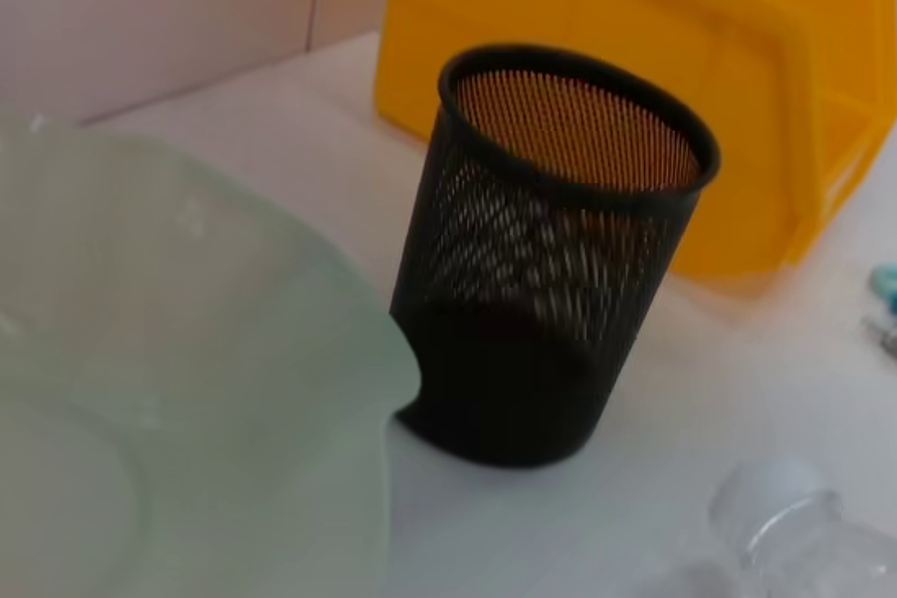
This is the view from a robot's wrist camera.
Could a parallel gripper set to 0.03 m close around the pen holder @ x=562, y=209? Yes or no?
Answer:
No.
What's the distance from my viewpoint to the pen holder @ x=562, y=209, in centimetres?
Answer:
25.4 cm.
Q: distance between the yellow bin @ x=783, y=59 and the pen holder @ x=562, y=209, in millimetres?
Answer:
150 mm.
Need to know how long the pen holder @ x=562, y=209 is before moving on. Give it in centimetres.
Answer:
12.9 cm.
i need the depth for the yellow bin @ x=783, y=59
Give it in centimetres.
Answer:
35.5 cm.
